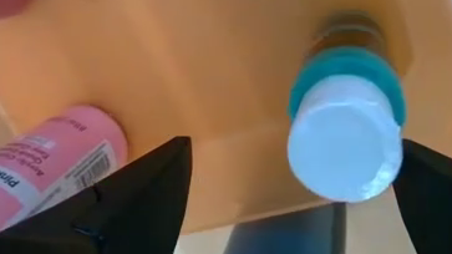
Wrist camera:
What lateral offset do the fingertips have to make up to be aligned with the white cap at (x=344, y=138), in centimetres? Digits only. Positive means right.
+1.1
